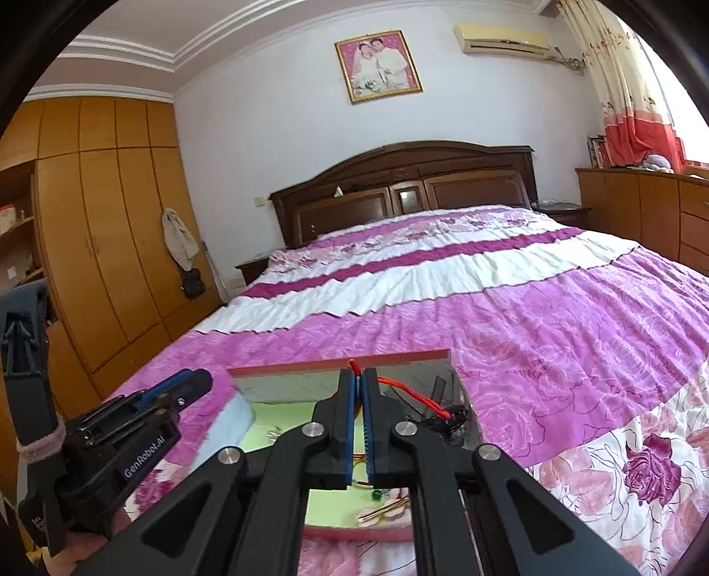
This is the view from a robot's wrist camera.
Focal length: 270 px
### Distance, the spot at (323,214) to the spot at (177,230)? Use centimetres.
Approximately 127.9 cm.

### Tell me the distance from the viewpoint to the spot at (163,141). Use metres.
Approximately 1.664 m.

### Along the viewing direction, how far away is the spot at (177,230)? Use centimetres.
187.7 cm or so.

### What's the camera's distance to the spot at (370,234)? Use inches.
It's about 58.6 in away.

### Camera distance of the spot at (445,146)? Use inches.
That's 63.6 in.

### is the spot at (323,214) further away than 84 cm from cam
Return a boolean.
true

